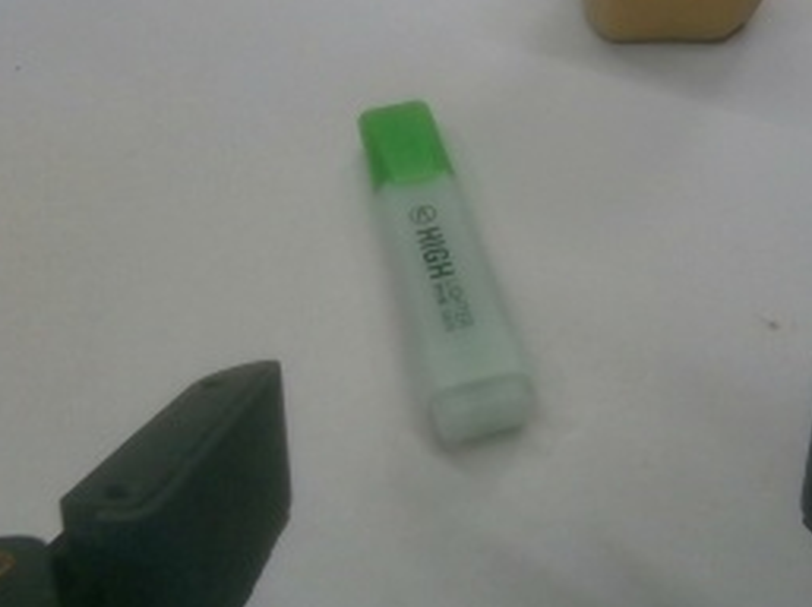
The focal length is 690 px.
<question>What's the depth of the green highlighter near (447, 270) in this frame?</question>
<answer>Roughly 6.9 in</answer>
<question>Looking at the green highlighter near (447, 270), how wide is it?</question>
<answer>Roughly 1.0 in</answer>
